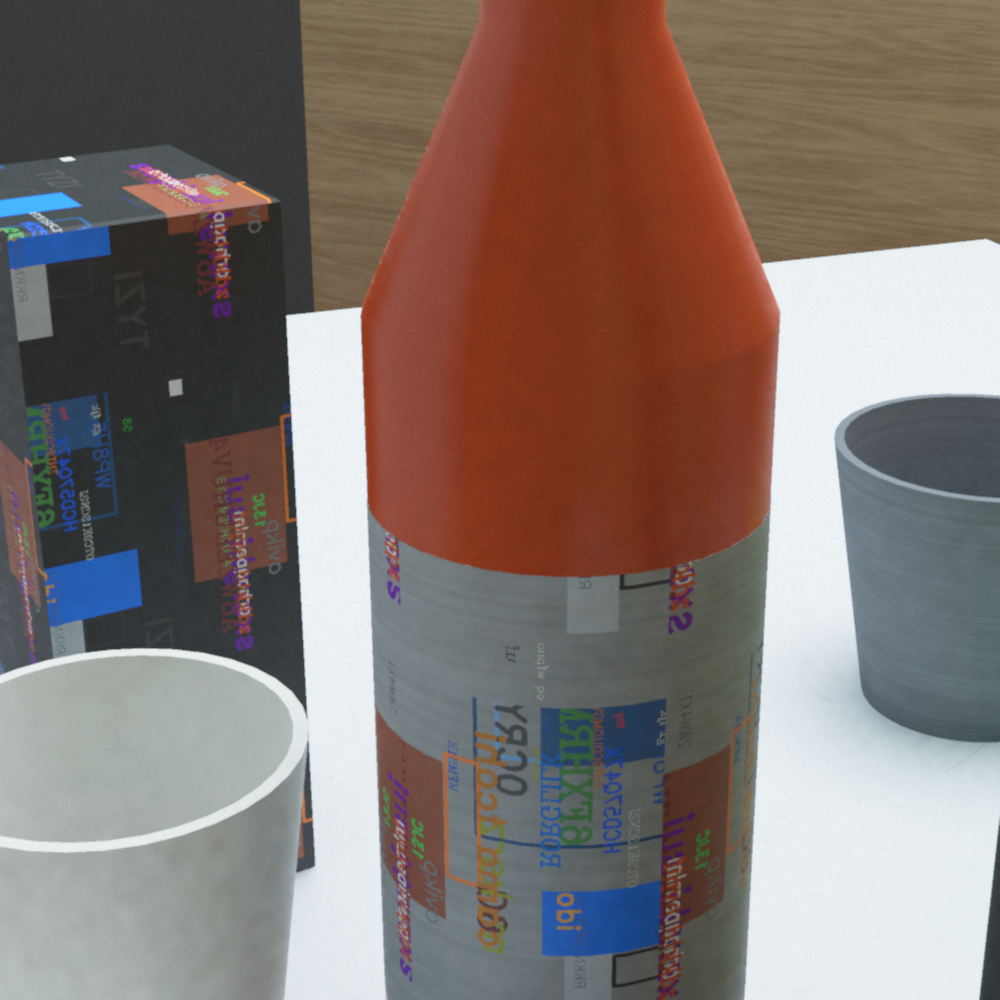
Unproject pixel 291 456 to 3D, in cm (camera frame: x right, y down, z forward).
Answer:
(-5.1, -1.1, 46.1)

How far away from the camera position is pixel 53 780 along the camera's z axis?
1.365ft

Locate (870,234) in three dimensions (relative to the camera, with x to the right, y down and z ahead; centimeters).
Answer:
(55.4, -39.7, 282.6)

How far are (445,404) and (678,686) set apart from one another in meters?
0.067

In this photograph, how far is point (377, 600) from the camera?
352 mm

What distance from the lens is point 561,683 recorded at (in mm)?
330

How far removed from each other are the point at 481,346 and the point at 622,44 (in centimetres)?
5.5

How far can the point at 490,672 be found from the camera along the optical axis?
33.2cm

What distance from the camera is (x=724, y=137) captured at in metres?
2.897

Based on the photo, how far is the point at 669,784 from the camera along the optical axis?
343 millimetres

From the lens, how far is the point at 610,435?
312 mm

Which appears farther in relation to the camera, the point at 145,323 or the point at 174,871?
the point at 145,323

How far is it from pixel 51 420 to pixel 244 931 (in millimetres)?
127

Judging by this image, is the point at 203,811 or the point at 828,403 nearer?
the point at 203,811

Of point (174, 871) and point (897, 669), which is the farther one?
point (897, 669)

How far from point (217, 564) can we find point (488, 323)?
0.170 meters

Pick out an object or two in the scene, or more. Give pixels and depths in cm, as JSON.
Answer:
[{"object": "box", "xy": [147, 419], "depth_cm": 43.9}]

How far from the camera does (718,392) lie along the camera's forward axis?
318 millimetres
